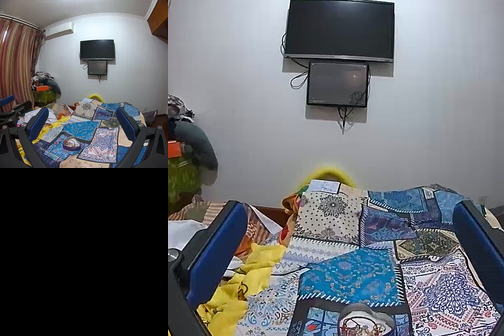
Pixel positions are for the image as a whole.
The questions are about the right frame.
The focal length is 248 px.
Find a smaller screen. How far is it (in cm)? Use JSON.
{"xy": [338, 84], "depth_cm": 159.2}
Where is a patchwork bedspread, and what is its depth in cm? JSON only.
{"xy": [349, 275], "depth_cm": 49.4}
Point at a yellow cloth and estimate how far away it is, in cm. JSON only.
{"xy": [244, 288], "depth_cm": 47.7}
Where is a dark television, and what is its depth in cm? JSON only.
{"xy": [339, 30], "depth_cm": 156.1}
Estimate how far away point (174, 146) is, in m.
1.270
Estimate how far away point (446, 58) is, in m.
1.669
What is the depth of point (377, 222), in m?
0.867
